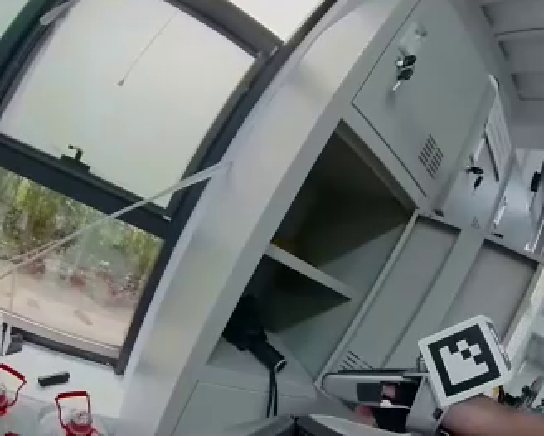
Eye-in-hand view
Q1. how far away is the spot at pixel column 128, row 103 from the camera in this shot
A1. From where the picture was taken, the spot at pixel column 128, row 103 is about 88.7 cm away.

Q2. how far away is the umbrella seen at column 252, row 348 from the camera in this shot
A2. From where the picture was taken, the umbrella seen at column 252, row 348 is about 43.4 cm away.

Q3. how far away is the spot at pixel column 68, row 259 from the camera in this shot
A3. From where the picture was taken, the spot at pixel column 68, row 259 is about 85.9 cm away.

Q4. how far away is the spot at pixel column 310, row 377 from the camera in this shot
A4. From where the picture was taken, the spot at pixel column 310, row 377 is about 45.5 cm away.

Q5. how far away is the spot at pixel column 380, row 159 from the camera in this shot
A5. From where the picture was taken, the spot at pixel column 380, row 159 is about 40.9 cm away.

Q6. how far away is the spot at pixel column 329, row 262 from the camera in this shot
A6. From where the picture was taken, the spot at pixel column 329, row 262 is about 62.2 cm away.

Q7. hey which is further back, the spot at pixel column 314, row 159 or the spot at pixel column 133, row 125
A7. Of the spot at pixel column 314, row 159 and the spot at pixel column 133, row 125, the one with the larger depth is the spot at pixel column 133, row 125.

